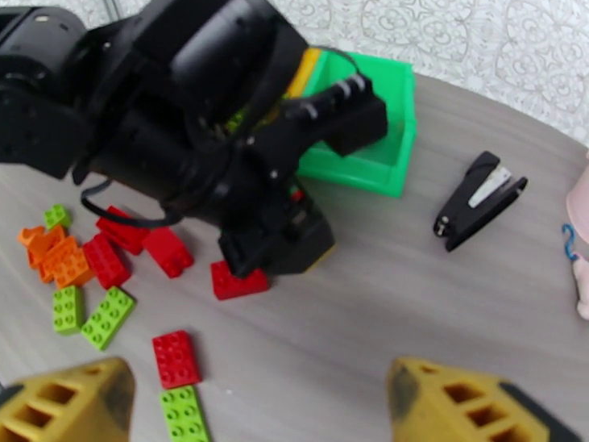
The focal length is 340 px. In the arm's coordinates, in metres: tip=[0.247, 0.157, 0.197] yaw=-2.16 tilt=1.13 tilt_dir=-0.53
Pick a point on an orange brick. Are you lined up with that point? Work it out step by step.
Orange brick: at (28, 234)
Going straight down, the gripper lands at: (300, 410)
Offset right in the picture ≈ -0.317 m
Offset up in the picture ≈ 0.169 m
Picture right, in the arm's axes = (cos(yaw), sin(yaw)) = (cos(-2.16), sin(-2.16)) = (-0.556, -0.831)
Picture up, in the arm's axes = (-sin(yaw), cos(yaw)) = (0.831, -0.556)
Move = offset right × picture right + offset up × picture up = -0.317 × (-0.556, -0.831) + 0.169 × (0.831, -0.556) = (0.317, 0.169) m
Goal = tip + move = (0.247, 0.157) + (0.317, 0.169) = (0.564, 0.326) m
Length of the move = √(0.317² + 0.169²) = 0.359 m
Lined up (within 0.02 m)? 0.359 ≥ 0.02, so no
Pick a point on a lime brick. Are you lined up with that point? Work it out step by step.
Lime brick: at (104, 323)
Going straight down, the gripper lands at: (300, 410)
Offset right in the picture ≈ -0.187 m
Offset up in the picture ≈ 0.075 m
Picture right, in the arm's axes = (cos(yaw), sin(yaw)) = (cos(-2.16), sin(-2.16)) = (-0.556, -0.831)
Picture up, in the arm's axes = (-sin(yaw), cos(yaw)) = (0.831, -0.556)
Move = offset right × picture right + offset up × picture up = -0.187 × (-0.556, -0.831) + 0.075 × (0.831, -0.556) = (0.166, 0.114) m
Goal = tip + move = (0.247, 0.157) + (0.166, 0.114) = (0.413, 0.271) m
Length of the move = √(0.166² + 0.114²) = 0.201 m
Lined up (within 0.02 m)? 0.201 ≥ 0.02, so no
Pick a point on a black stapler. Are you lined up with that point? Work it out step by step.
Black stapler: at (484, 193)
Going straight down, the gripper lands at: (300, 410)
Offset right in the picture ≈ 0.218 m
Offset up in the picture ≈ 0.185 m
Picture right, in the arm's axes = (cos(yaw), sin(yaw)) = (cos(-2.16), sin(-2.16)) = (-0.556, -0.831)
Picture up, in the arm's axes = (-sin(yaw), cos(yaw)) = (0.831, -0.556)
Move = offset right × picture right + offset up × picture up = 0.218 × (-0.556, -0.831) + 0.185 × (0.831, -0.556) = (0.033, -0.284) m
Goal = tip + move = (0.247, 0.157) + (0.033, -0.284) = (0.280, -0.127) m
Length of the move = √(0.033² + (-0.284)²) = 0.286 m
Lined up (within 0.02 m)? 0.286 ≥ 0.02, so no
